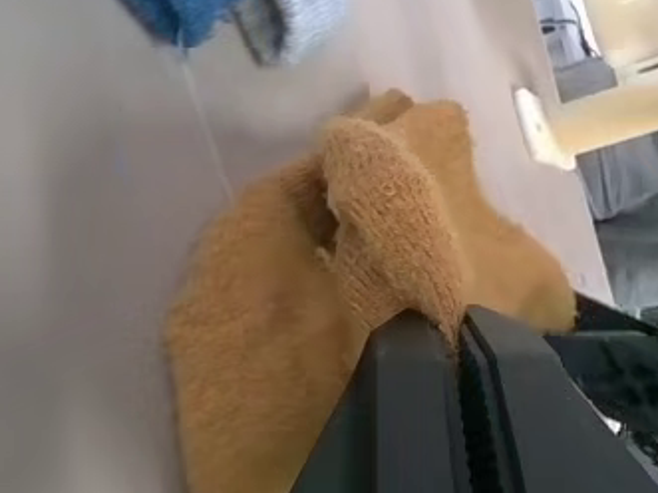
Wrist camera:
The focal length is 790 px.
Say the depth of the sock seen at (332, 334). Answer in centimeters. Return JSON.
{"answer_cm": 12.3}

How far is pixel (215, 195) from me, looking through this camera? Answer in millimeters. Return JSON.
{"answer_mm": 142}

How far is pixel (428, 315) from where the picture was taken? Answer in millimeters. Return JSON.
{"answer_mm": 94}

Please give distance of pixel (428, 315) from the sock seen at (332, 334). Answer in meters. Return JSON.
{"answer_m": 0.032}

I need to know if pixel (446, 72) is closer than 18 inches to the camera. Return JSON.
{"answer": true}

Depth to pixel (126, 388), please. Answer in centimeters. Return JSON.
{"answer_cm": 10.8}

